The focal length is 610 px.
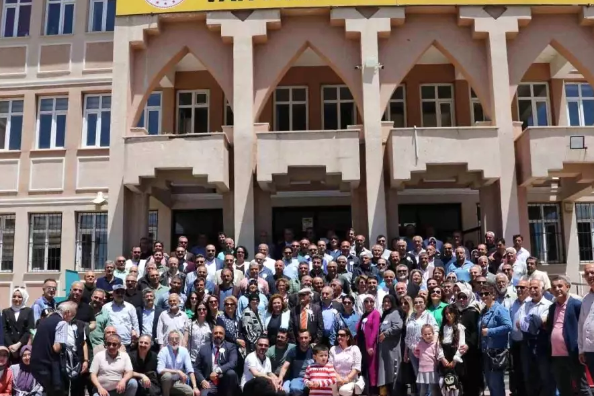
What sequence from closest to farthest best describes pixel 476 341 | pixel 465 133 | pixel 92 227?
pixel 476 341, pixel 465 133, pixel 92 227

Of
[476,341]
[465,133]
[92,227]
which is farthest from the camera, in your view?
[92,227]

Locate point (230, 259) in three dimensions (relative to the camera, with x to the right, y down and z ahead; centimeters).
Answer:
(-125, 116, 1147)

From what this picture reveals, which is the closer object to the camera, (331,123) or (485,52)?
(485,52)

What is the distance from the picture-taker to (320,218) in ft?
61.2

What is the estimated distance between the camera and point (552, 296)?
27.0ft

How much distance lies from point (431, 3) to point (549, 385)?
10.3m

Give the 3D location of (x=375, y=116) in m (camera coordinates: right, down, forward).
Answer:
(1.93, -2.00, 15.07)

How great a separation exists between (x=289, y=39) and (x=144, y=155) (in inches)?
185

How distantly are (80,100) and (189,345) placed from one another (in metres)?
11.4

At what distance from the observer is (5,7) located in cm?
1948

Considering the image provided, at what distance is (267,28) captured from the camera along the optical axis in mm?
15533

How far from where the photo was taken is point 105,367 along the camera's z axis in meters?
8.98

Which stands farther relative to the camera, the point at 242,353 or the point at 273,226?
the point at 273,226

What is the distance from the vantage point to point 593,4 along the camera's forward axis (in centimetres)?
1513

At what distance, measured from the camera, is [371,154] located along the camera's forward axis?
14.9m

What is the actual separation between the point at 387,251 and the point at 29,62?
12.8 metres

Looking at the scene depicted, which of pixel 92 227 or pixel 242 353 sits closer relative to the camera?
pixel 242 353

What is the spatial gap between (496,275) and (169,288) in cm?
530

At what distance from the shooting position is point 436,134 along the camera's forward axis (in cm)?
1451

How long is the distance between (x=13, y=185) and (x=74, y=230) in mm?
2349

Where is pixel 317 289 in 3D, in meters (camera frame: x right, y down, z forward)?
(0.35, 1.56, 10.38)

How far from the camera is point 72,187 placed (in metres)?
18.4
